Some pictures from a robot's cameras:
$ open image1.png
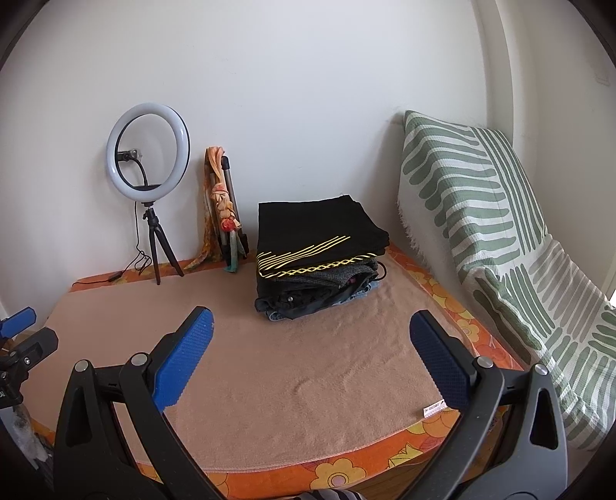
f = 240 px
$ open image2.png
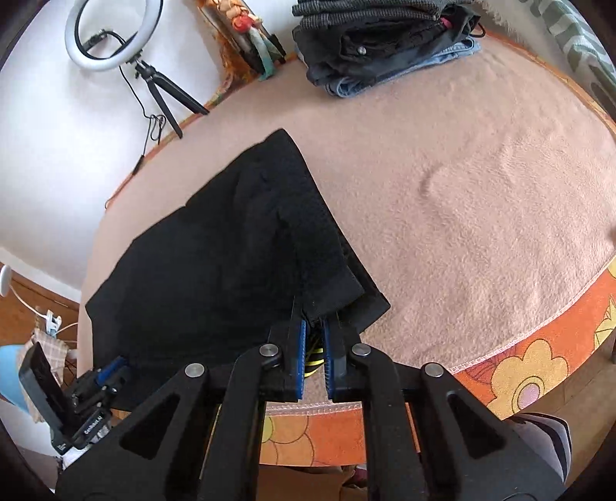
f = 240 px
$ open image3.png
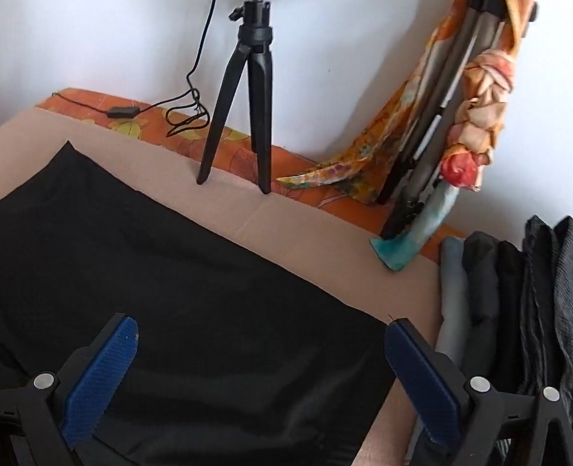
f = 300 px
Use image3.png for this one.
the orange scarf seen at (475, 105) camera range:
7.2 inches
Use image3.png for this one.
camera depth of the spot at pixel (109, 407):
6.3 inches
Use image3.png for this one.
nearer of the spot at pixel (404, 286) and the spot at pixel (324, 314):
the spot at pixel (324, 314)
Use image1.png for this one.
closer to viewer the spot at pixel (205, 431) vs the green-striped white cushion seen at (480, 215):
the spot at pixel (205, 431)
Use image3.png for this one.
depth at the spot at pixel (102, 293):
8.6 inches
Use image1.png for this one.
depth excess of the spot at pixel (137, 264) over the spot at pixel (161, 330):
8.9 inches
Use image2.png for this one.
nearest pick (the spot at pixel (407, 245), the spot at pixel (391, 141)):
the spot at pixel (407, 245)
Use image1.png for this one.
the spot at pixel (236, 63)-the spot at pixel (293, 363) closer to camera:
the spot at pixel (293, 363)
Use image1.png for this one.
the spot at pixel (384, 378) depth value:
12.6 inches
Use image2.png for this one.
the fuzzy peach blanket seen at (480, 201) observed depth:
4.8 inches
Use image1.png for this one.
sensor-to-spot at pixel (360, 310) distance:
18.2 inches
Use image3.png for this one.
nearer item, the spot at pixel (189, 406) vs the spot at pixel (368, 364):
the spot at pixel (189, 406)
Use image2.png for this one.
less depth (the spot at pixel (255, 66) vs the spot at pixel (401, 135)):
the spot at pixel (401, 135)
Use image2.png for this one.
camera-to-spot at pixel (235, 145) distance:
10.6 inches
